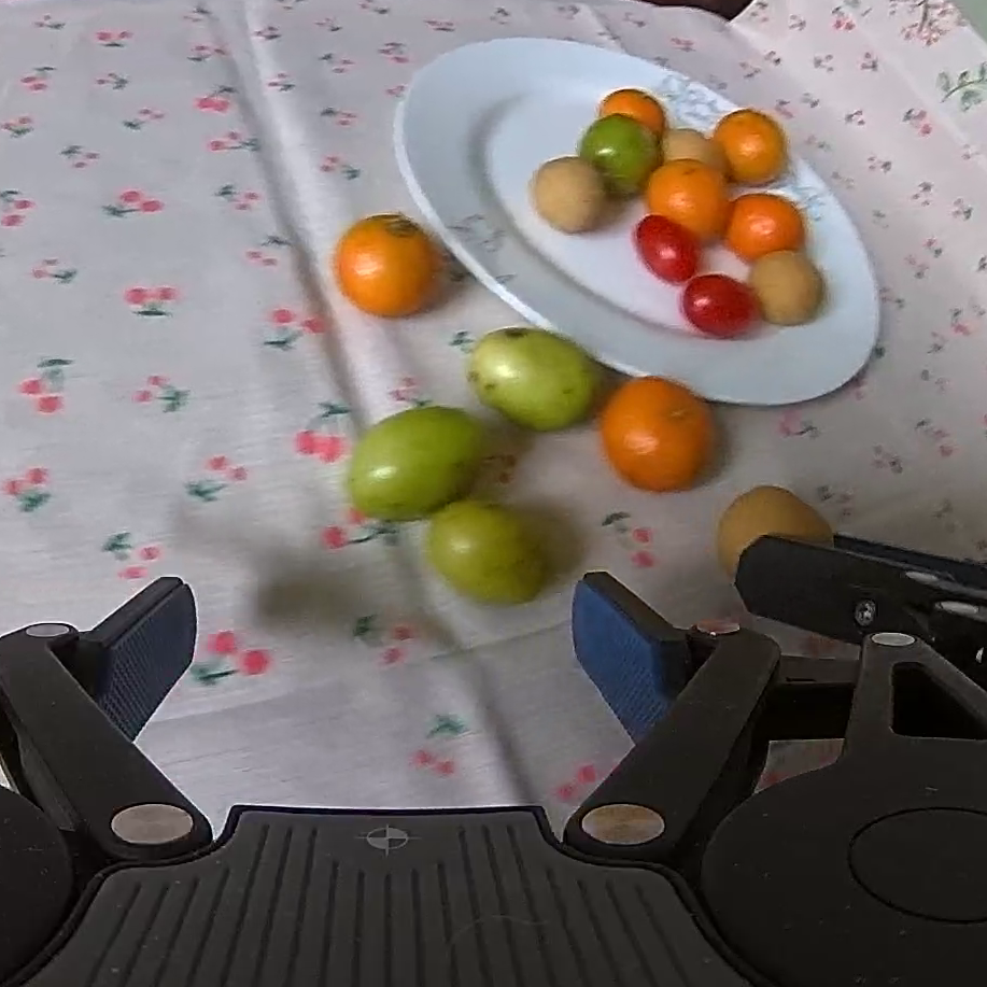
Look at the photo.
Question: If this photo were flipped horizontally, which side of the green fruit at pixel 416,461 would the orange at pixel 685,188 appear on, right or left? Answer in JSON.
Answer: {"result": "left"}

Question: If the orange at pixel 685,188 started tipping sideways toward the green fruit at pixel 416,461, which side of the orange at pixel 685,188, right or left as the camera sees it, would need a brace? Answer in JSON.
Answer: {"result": "left"}

